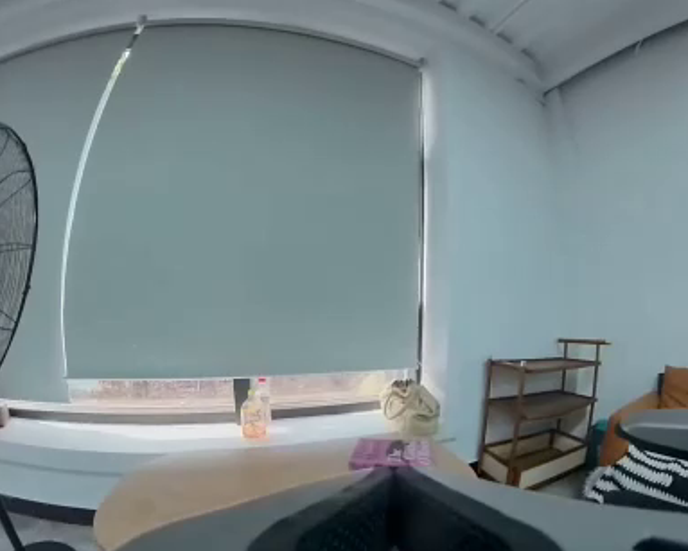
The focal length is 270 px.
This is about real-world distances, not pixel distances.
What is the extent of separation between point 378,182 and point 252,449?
134.2cm

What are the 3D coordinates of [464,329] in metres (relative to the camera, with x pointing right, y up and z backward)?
(0.590, -0.252, -1.229)

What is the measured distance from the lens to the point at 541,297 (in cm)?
141.9

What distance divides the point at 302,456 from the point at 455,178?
1.427 meters

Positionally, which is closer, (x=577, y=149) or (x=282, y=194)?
(x=282, y=194)

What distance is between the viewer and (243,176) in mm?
1251

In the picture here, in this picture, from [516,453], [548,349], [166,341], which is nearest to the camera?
[166,341]

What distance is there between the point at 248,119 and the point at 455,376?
1.620 m

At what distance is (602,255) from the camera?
1277 mm

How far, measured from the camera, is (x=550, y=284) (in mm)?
1461

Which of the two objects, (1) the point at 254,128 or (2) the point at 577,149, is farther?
(2) the point at 577,149

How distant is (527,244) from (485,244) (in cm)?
35.6

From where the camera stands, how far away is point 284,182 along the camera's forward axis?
1.299 metres

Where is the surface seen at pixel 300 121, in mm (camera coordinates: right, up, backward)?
(-231, 792, -1363)

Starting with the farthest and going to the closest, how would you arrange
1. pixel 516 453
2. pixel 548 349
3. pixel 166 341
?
pixel 548 349
pixel 516 453
pixel 166 341

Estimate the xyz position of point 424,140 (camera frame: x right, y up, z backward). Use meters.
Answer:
(0.456, 0.824, -1.557)

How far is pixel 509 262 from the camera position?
1.368 m

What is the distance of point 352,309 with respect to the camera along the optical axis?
51.25 inches

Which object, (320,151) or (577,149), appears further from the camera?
(577,149)

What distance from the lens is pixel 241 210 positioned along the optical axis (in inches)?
48.34

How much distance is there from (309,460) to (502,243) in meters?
1.412

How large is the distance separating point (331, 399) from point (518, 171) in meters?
1.772

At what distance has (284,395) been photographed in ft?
4.256
